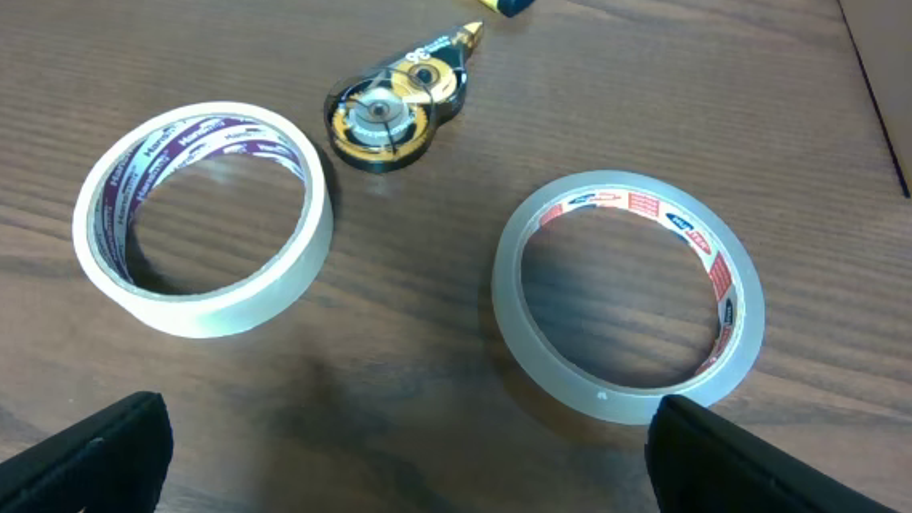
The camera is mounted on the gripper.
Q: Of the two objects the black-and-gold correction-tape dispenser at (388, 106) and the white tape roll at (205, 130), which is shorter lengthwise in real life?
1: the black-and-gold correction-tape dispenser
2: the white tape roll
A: 1
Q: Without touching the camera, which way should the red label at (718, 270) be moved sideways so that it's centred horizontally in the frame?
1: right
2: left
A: 2
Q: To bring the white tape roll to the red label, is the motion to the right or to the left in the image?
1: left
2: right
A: 2
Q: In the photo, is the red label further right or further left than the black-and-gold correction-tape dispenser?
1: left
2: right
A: 2
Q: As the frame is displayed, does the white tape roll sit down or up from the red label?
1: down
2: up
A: 2
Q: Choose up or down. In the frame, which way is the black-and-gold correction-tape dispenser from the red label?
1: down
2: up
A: 2
